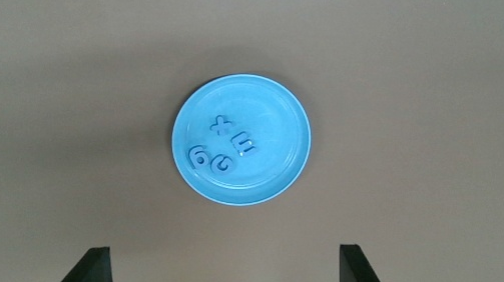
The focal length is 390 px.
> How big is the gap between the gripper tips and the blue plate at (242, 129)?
40.1 centimetres
